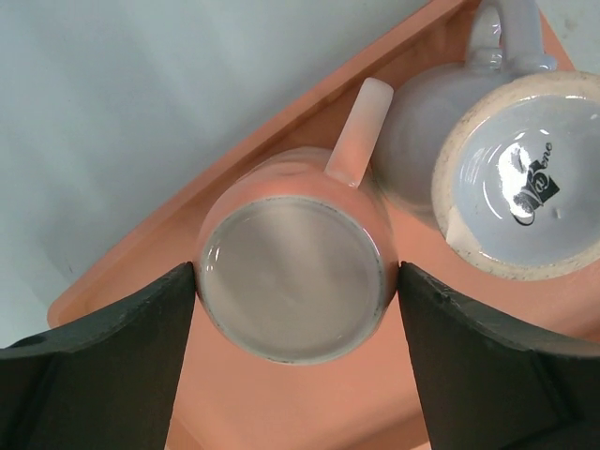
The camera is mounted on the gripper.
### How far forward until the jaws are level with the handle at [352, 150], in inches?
About 1.2 inches along the axis.

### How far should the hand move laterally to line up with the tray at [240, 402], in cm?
About 4.3 centimeters to the left, I think.

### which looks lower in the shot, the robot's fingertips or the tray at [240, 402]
In the shot, the tray at [240, 402] appears lower than the robot's fingertips.

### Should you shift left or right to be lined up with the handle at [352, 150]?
Going by the photo, right.

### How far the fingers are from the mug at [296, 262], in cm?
1.6 centimeters from the fingertips.

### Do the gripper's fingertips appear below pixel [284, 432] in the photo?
No.

